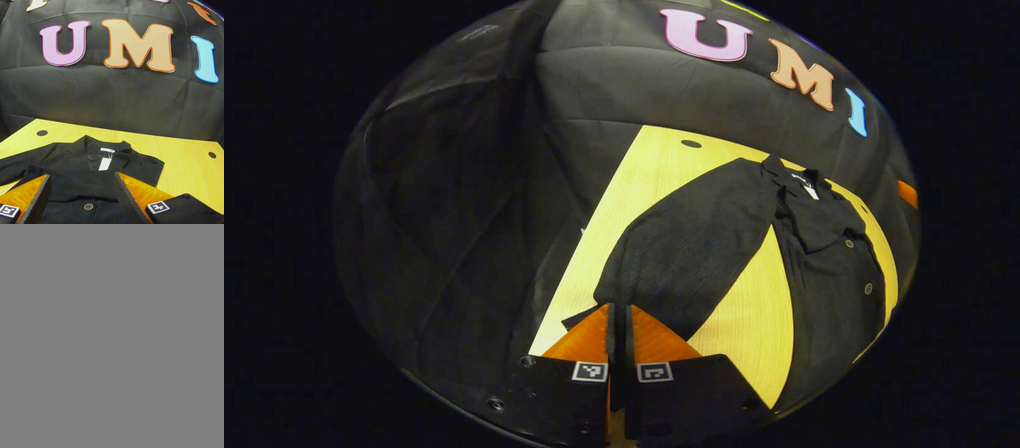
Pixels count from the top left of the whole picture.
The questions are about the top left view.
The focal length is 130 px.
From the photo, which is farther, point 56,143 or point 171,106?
point 171,106

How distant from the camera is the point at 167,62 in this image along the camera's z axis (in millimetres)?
586

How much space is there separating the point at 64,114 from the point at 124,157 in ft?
1.52

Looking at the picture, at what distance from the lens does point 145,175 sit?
0.34m

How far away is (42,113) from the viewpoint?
0.74 metres

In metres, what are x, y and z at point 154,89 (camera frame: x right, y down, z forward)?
(0.215, -0.129, 0.634)

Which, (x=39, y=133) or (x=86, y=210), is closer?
(x=86, y=210)

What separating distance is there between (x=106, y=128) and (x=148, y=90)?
314mm

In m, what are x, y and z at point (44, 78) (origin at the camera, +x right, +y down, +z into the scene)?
(-0.370, -0.233, 0.676)

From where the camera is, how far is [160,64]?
1.959 ft

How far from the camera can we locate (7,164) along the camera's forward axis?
299 mm

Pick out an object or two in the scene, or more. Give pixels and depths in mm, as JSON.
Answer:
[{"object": "yellow table", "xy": [185, 168], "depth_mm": 406}, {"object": "black buttoned garment", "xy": [84, 221], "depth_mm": 187}]

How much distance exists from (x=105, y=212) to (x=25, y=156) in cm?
34.5

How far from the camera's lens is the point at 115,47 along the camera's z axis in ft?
1.96

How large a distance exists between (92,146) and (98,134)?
122 mm

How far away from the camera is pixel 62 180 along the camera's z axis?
0.29m

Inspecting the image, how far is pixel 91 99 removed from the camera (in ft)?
2.26
